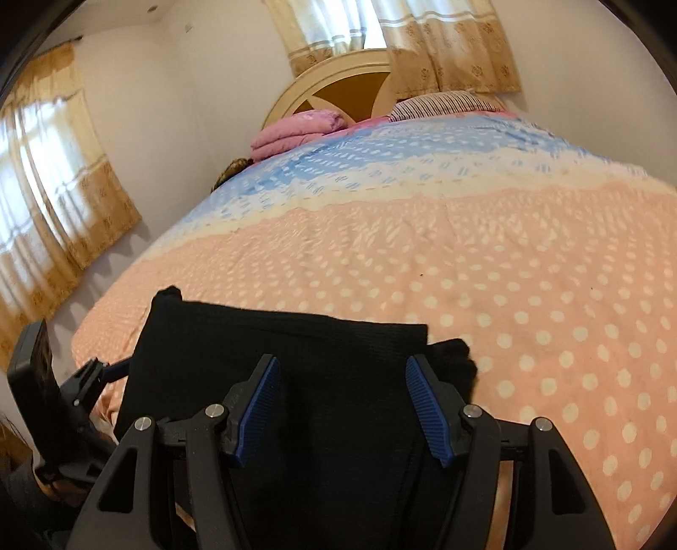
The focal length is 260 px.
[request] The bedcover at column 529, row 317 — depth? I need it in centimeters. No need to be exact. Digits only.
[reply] 12
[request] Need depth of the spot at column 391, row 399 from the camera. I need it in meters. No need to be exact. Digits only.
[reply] 0.12
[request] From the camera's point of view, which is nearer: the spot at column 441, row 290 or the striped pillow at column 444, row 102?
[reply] spot at column 441, row 290
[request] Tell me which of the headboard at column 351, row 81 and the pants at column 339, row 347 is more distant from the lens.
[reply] headboard
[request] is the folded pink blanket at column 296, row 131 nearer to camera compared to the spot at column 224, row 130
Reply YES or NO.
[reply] YES
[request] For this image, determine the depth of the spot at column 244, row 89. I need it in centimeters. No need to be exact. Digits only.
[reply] 154
